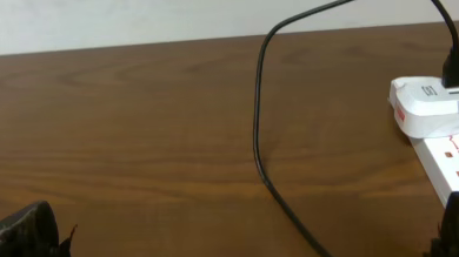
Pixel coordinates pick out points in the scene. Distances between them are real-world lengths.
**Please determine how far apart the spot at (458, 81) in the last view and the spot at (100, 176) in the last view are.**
About 33.3 cm

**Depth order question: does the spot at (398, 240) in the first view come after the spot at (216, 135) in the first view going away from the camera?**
Nope

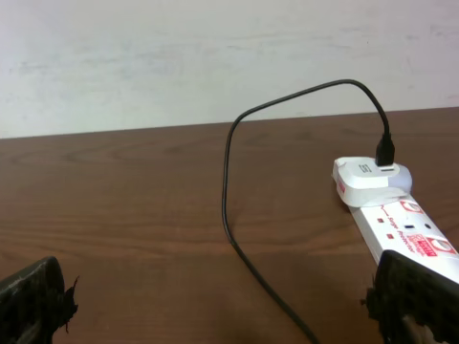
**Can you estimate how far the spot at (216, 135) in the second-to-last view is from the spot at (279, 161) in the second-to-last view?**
About 7.8 cm

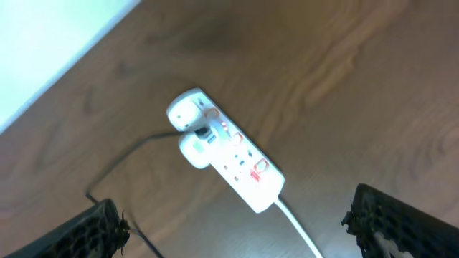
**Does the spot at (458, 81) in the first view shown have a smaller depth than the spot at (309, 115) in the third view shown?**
Yep

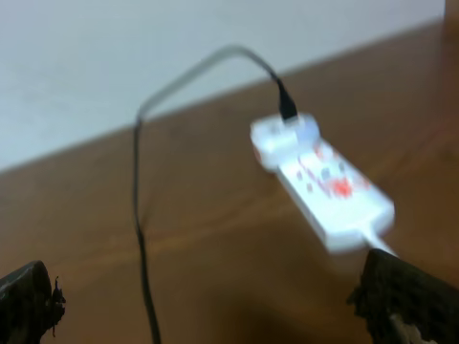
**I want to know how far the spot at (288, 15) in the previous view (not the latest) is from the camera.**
About 38.9 cm

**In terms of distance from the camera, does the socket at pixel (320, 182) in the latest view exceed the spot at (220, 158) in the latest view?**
Nope

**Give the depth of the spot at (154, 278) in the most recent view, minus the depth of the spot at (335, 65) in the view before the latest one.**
-8.3 cm

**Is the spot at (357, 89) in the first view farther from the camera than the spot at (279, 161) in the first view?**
Yep

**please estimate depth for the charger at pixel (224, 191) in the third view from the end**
About 40.1 cm

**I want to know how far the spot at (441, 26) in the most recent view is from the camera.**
About 59.0 cm

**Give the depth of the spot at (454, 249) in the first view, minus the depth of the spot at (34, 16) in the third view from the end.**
-43.2 cm

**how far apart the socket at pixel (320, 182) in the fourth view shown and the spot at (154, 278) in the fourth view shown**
About 18.3 cm

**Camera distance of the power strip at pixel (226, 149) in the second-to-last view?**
About 34.9 cm

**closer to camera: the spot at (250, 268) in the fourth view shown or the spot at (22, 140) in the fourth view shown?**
The spot at (250, 268) in the fourth view shown

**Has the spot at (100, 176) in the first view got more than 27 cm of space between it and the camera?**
Yep

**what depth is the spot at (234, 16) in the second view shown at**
About 52.3 cm

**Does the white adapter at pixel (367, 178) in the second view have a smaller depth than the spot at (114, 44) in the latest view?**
Yep

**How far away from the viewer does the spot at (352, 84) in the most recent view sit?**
About 50.0 cm

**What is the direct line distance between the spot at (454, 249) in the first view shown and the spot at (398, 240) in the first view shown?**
About 19.7 cm

